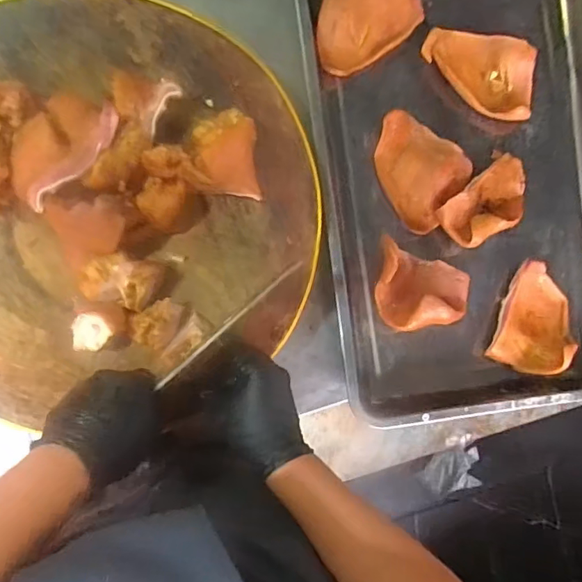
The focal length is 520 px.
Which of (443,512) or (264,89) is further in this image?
(443,512)

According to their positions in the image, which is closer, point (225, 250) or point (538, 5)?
point (225, 250)

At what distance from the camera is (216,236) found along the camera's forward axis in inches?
22.81

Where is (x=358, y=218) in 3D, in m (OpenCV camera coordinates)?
(0.083, -0.088, 0.688)

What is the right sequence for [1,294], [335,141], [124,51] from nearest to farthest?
1. [1,294]
2. [124,51]
3. [335,141]

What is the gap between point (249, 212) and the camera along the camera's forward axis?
59.3 centimetres

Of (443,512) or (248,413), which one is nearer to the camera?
(248,413)

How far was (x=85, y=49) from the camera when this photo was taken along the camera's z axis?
581mm

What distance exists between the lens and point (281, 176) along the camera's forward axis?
614 mm

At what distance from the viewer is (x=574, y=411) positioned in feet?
5.537

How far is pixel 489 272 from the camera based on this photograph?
0.728 m

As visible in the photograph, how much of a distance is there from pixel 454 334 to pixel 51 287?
0.499 meters

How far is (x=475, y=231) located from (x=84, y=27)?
1.653 feet

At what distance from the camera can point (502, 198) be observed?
0.723 meters

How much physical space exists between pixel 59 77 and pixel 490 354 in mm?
599

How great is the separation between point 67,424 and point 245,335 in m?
0.226

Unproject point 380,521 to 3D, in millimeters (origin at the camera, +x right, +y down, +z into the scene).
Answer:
(73, 190, 418)

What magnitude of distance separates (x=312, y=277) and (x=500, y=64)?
38.2cm

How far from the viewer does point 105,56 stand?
586mm

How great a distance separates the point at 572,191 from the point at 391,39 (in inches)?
12.17

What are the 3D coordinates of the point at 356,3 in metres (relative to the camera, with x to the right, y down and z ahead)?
(0.078, -0.352, 0.704)

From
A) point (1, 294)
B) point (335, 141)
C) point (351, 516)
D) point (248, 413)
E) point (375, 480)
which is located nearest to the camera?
point (351, 516)

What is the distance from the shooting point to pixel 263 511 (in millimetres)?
414
